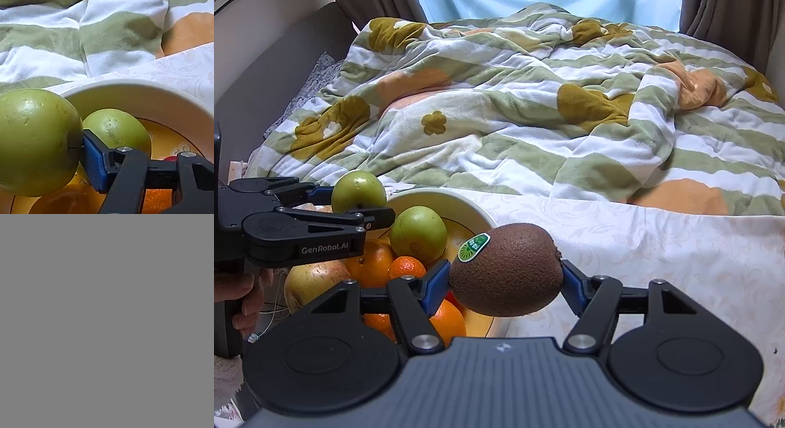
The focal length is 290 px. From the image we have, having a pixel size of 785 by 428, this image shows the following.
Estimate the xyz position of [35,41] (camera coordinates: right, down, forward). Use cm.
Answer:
(-11.7, -10.7, 46.3)

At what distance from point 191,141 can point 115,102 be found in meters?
0.071

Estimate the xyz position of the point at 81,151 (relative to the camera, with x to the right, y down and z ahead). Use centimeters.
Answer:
(-1.1, 2.0, 13.2)

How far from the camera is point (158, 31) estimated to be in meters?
0.488

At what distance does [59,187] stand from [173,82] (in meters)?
0.167

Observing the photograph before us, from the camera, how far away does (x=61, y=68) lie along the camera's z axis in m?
0.433

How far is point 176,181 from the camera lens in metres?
0.103

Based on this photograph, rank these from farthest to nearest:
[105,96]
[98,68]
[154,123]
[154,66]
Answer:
1. [98,68]
2. [154,66]
3. [154,123]
4. [105,96]

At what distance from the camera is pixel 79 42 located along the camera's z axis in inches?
18.55

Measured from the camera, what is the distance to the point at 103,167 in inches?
4.23

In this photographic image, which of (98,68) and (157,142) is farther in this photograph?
(98,68)

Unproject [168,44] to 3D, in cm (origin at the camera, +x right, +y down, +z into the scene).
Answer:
(11.2, -10.5, 50.2)

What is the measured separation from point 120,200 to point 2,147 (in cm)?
5.8

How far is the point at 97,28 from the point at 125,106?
27.1 centimetres

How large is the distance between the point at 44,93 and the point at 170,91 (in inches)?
4.46

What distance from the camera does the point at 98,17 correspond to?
47.3cm

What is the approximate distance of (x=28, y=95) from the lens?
12.4cm

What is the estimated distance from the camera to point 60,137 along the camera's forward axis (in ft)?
0.392

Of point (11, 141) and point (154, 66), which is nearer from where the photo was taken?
point (11, 141)

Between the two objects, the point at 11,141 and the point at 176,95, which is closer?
the point at 11,141

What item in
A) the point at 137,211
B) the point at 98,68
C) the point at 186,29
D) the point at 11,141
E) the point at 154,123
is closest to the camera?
the point at 137,211

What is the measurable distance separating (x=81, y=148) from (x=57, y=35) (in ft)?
1.272

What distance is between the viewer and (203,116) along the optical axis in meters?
0.214
